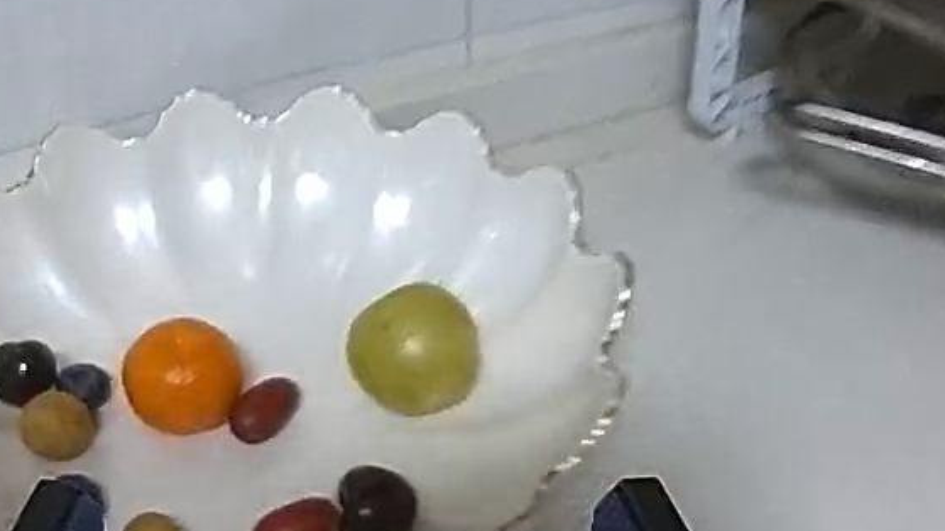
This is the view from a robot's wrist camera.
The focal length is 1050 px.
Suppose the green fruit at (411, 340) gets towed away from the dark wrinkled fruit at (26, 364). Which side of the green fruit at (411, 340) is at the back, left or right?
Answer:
left
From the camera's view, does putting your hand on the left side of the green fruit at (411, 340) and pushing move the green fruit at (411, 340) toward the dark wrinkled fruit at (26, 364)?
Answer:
no
